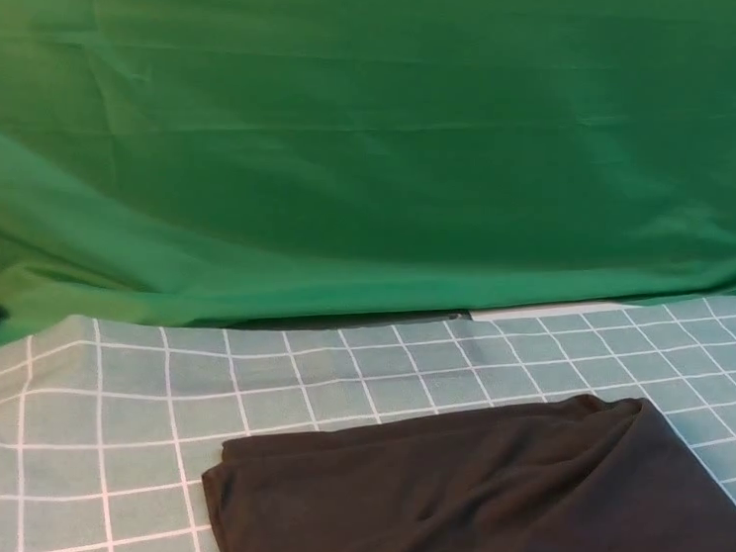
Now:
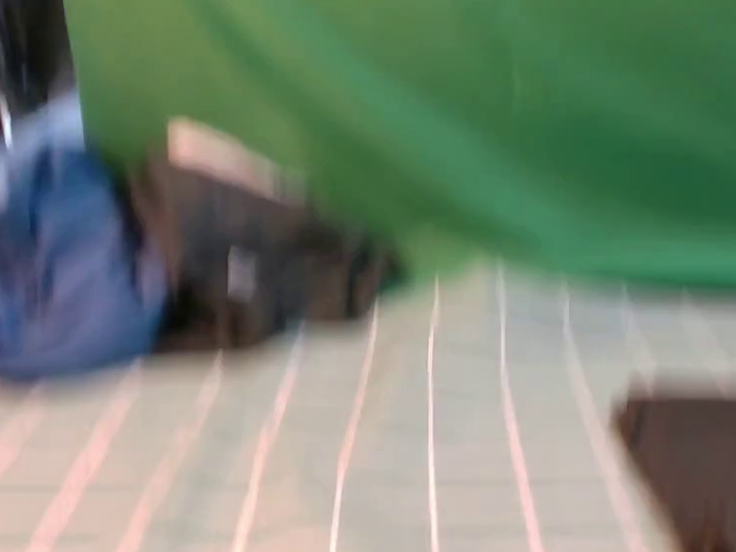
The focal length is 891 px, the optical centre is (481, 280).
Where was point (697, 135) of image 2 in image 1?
[294, 174]
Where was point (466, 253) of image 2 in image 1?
[65, 293]
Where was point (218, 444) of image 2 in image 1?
out of view
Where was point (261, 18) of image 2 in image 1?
out of view
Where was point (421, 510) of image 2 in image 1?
out of view
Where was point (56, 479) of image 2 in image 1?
out of view
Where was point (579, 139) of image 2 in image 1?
[177, 180]
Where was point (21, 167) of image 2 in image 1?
out of view
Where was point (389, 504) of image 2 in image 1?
out of view
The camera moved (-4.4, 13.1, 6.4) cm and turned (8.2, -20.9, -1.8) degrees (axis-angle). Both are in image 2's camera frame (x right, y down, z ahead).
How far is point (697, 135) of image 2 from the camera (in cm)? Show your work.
Match in image 1: (294, 174)
Lens distortion: small
Corrected for the turn = (294, 174) rotated by (-8.2, 20.9, 1.8) degrees = (625, 303)
Shift in y = 303 - 135 = 168 px
Pixels from centre = 303 - 280 = 23 px
Depth = (focal length * move down - pixels from centre * move ahead) / shift = (891 * 13.1 - 23 * 6.4) / 168 = (11672.1 - 147.2) / 168 = 11524.9 / 168 = 68.6 cm
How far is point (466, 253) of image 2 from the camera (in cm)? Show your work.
Match in image 1: (65, 293)
Lens distortion: small
Corrected for the turn = (65, 293) rotated by (-8.2, 20.9, 1.8) degrees = (413, 409)
Shift in y = 409 - 253 = 156 px
Pixels from centre = 409 - 280 = 129 px
Depth = (focal length * move down - pixels from centre * move ahead) / shift = (891 * 13.1 - 129 * 6.4) / 156 = (11672.1 - 825.6) / 156 = 10846.5 / 156 = 69.5 cm
